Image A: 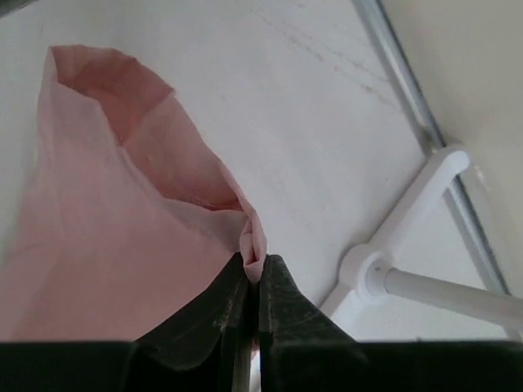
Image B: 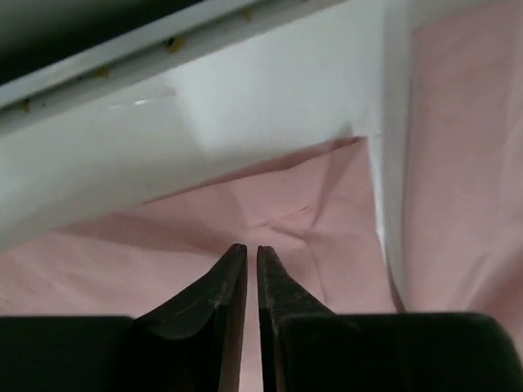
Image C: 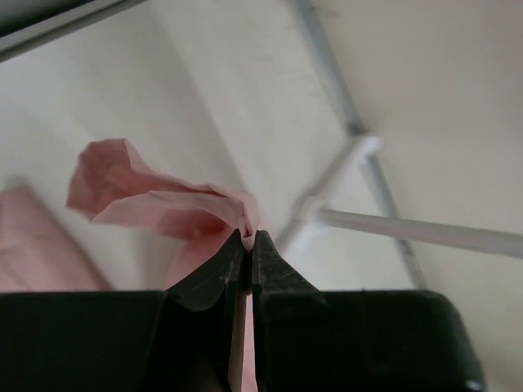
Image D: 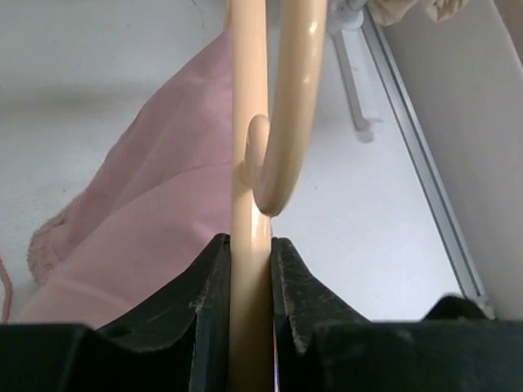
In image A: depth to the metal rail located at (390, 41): 18.6 in
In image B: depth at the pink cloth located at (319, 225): 7.6 in
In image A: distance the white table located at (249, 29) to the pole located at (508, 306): 11.9 in
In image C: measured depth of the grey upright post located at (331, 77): 20.2 in
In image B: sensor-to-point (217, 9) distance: 8.1 in
